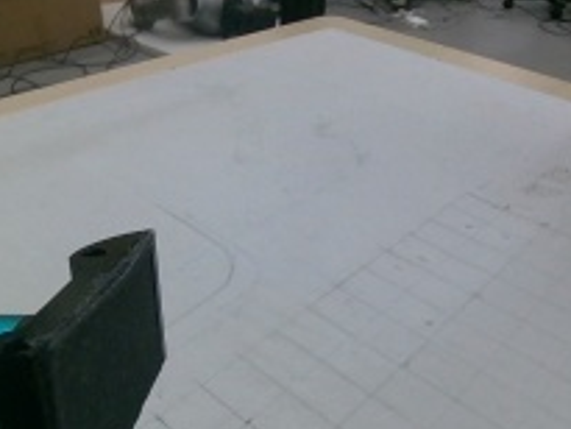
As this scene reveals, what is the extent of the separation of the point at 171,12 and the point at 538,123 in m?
2.355

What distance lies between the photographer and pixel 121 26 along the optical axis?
8.698ft

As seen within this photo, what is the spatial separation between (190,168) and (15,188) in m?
0.093

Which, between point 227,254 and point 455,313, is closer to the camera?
point 455,313

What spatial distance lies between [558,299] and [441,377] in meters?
0.079

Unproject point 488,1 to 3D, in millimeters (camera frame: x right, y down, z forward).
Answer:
(1243, -1300, 3668)

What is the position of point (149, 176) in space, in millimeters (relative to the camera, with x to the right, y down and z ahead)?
(-76, -21, 345)

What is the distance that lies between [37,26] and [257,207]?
2318 millimetres

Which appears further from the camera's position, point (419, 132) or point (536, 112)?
point (536, 112)

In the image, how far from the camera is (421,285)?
0.272 meters

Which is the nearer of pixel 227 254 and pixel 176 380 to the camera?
pixel 176 380

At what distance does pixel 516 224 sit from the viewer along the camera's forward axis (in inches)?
12.51

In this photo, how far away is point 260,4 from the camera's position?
2513mm

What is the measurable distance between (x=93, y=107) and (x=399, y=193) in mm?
219

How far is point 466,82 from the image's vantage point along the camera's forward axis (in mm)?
498

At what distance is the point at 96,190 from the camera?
0.331 m

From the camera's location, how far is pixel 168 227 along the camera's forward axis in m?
0.304

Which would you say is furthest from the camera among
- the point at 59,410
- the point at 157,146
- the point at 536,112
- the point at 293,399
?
the point at 536,112

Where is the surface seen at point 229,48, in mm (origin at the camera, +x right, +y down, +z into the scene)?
(-49, -148, 550)

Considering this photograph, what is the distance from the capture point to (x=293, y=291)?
266mm

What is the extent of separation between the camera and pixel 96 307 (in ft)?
0.250

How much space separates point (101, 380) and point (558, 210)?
30.9cm

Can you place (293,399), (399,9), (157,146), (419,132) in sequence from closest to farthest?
(293,399) → (157,146) → (419,132) → (399,9)
